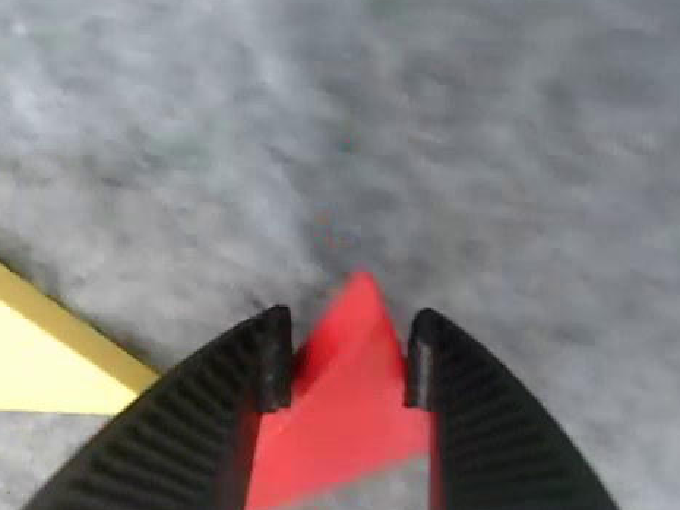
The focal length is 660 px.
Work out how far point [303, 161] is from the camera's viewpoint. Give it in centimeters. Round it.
roughly 12 cm

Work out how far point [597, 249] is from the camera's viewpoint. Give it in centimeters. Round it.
roughly 13 cm

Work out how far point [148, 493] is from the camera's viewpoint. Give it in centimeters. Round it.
roughly 8 cm

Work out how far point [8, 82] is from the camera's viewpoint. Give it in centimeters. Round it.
roughly 12 cm

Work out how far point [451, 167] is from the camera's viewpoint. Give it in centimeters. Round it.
roughly 12 cm

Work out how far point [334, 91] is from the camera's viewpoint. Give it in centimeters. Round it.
roughly 11 cm

